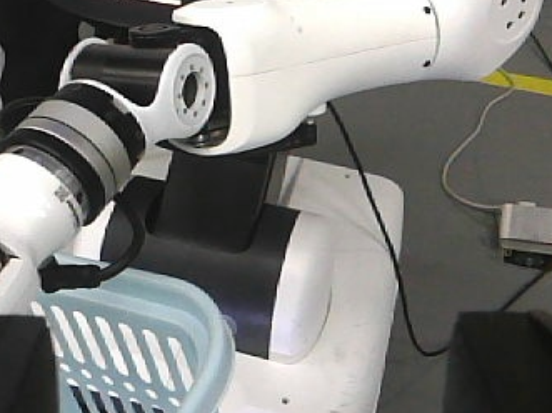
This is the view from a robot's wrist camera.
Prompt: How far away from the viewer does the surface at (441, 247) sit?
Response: It's 148.5 cm away.

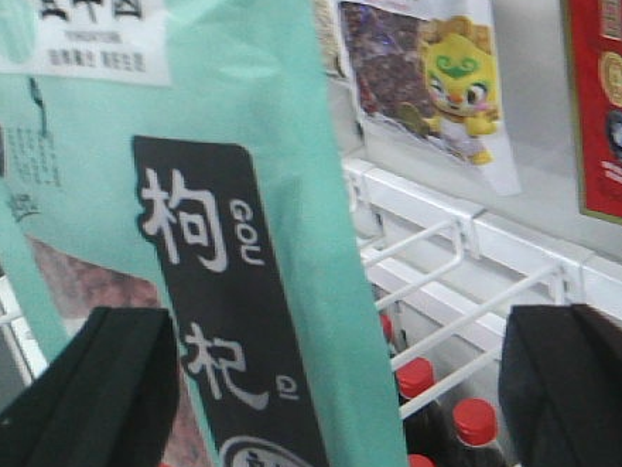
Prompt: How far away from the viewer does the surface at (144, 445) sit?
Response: It's 9.7 cm away.

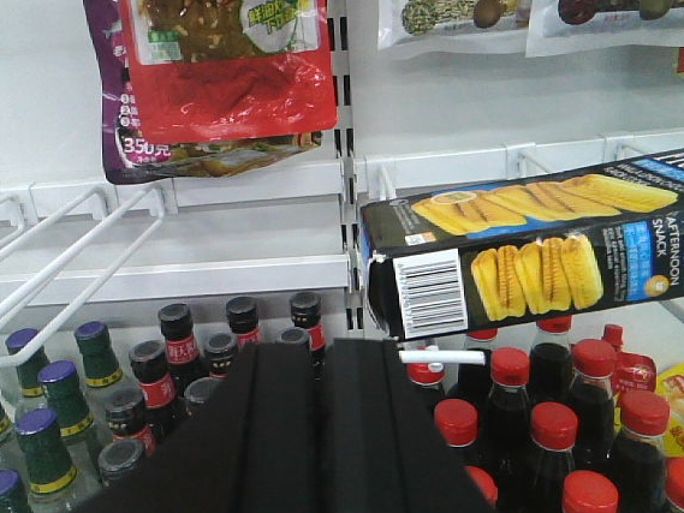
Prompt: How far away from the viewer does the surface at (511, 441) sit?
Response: It's 49.3 cm away.

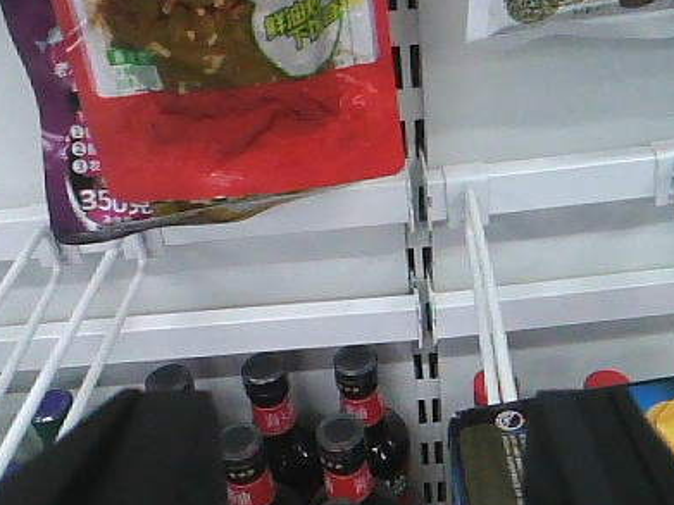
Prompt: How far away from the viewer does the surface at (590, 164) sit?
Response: It's 50.1 cm away.

